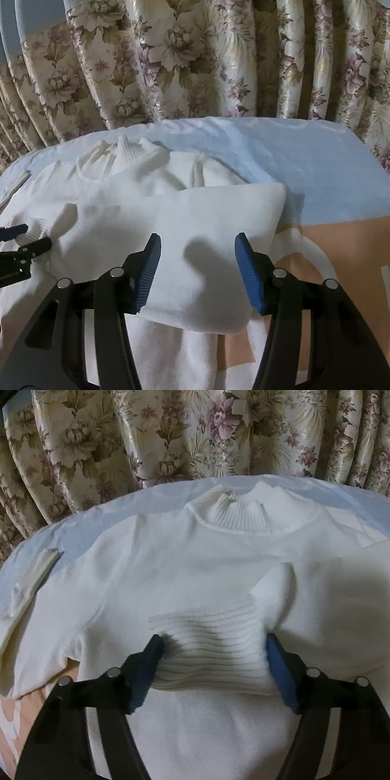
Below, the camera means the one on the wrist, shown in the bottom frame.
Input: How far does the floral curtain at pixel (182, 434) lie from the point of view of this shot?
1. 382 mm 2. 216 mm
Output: 1.
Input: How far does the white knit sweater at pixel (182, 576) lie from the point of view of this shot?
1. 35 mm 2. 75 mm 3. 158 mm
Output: 3.
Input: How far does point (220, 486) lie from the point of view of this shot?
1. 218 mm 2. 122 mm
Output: 1.
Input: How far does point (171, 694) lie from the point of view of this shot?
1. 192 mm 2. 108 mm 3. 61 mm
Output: 2.
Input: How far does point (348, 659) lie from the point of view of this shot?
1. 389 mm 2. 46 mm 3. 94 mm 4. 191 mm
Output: 3.
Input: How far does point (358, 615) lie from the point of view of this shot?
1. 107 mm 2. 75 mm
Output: 1.
